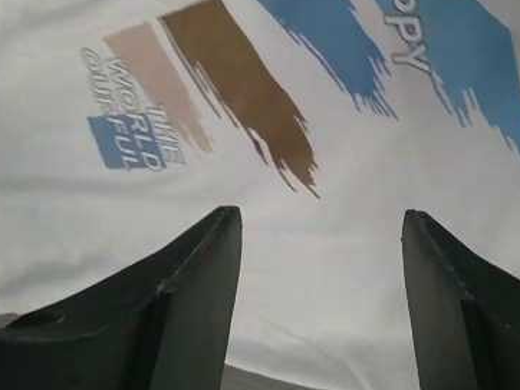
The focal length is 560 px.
**Question:** Please check if the fingers are aligned to the cloth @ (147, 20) within 4.4 centimetres. Reply YES or NO.
**Answer:** NO

**Question:** Tell me how much farther the gripper must advance to line up with the cloth. Report lengths in cm. Say it as you would aloud.
**Answer:** thirteen centimetres

